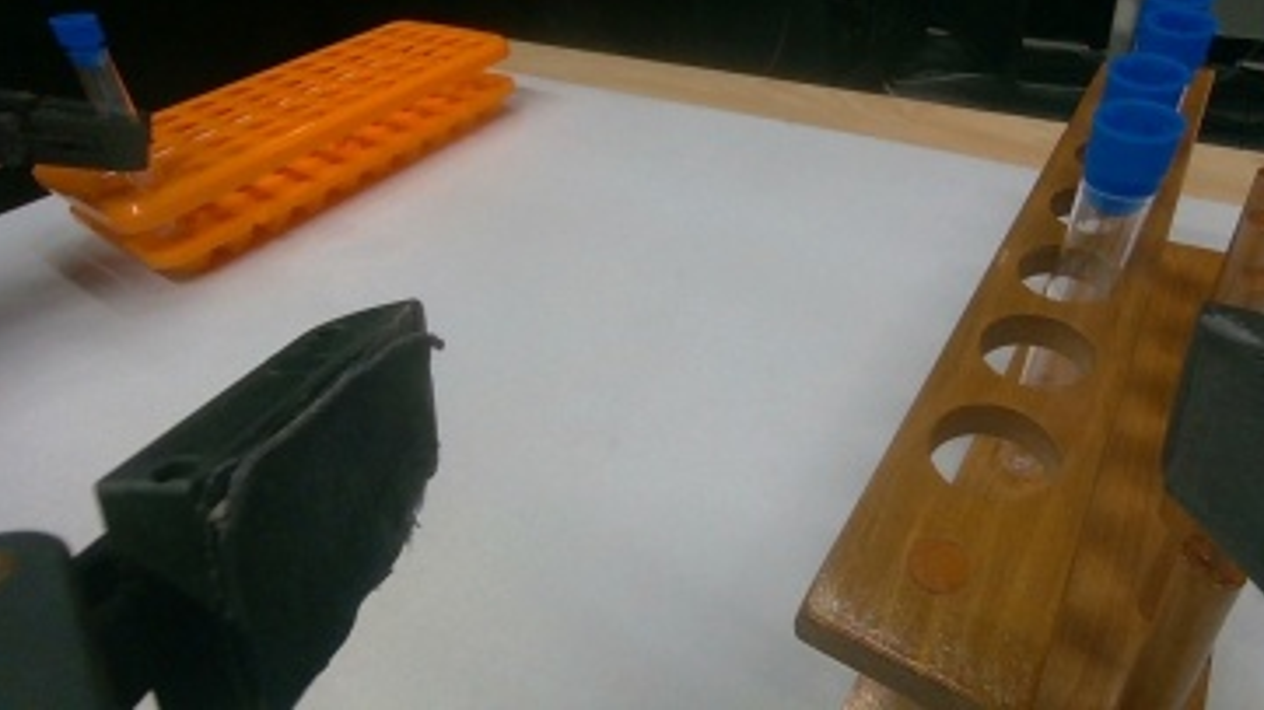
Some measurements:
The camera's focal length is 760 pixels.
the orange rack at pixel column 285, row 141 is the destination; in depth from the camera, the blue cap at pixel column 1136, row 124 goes farther
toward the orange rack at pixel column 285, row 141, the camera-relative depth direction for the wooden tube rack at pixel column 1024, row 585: farther
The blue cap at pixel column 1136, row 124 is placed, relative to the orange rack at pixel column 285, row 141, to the right in this shot.
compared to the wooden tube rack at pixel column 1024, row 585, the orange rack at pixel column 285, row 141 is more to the left in this shot.
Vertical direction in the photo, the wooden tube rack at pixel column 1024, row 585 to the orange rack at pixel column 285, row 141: up.
